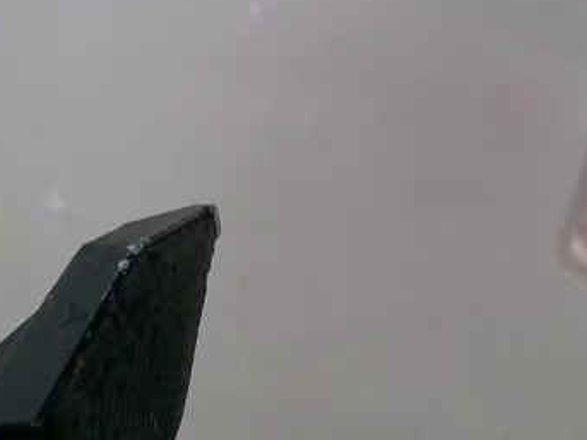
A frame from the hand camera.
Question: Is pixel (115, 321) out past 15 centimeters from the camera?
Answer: no

